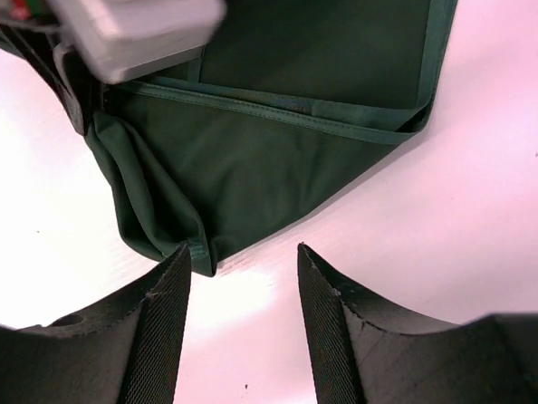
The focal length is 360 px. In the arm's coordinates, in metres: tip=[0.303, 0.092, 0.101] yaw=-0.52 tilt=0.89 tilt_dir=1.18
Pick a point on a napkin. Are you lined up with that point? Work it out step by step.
Napkin: pixel (201, 257)
Spot straight below the gripper: (264, 241)
Offset right in the picture ≈ -0.039 m
Offset up in the picture ≈ -0.010 m
Picture right, in the arm's axes = (cos(yaw), sin(yaw)) = (cos(-0.52), sin(-0.52)) = (0.868, -0.497)
Picture up, in the arm's axes = (-sin(yaw), cos(yaw)) = (0.497, 0.868)
Move = offset right × picture right + offset up × picture up = -0.039 × (0.868, -0.497) + (-0.010) × (0.497, 0.868) = (-0.039, 0.011) m
New position = tip + move = (0.303, 0.092) + (-0.039, 0.011) = (0.264, 0.103) m
Length of the move = √((-0.039)² + 0.011²) = 0.041 m
Lined up (within 0.02 m)? 0.041 ≥ 0.02, so no
